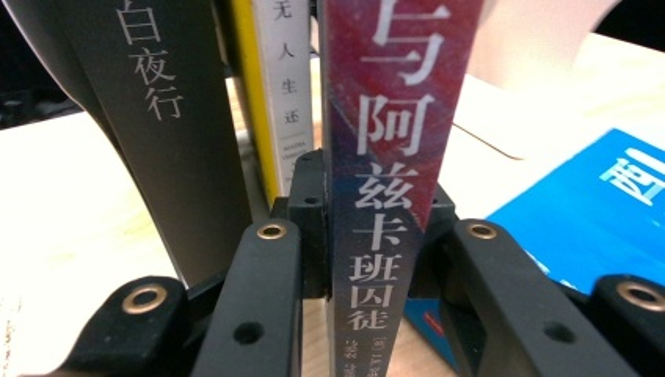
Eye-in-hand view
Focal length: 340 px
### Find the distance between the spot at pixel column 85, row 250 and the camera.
approx. 0.196 m

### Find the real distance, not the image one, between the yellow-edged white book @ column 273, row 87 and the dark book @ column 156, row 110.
approx. 0.038 m

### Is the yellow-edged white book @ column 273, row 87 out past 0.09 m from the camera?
yep

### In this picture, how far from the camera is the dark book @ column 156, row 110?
approx. 0.106 m

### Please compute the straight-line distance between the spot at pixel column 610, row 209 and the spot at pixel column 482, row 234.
approx. 0.135 m

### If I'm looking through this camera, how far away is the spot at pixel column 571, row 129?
approx. 0.280 m

